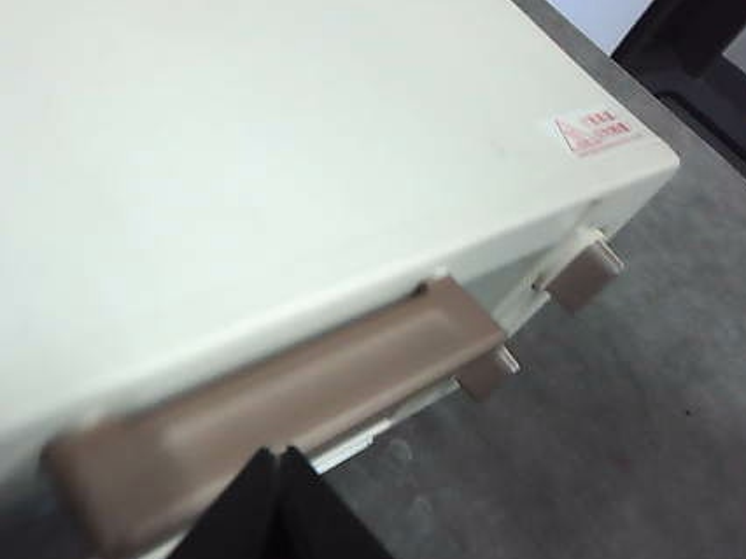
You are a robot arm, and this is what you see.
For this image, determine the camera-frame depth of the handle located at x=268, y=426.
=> Approx. 7.2 inches.
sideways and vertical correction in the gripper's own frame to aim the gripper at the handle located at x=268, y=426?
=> 0.1 inches to the left and 1.0 inches down.
